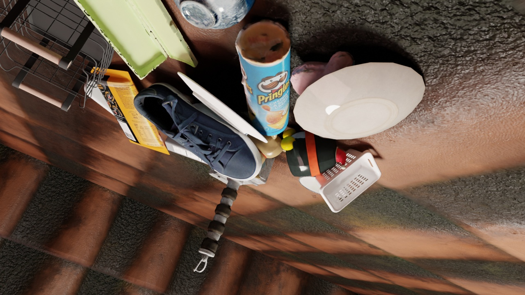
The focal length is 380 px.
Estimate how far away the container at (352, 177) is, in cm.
76.8
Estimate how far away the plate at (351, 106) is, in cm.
55.1
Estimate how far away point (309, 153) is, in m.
0.700
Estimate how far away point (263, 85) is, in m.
0.560
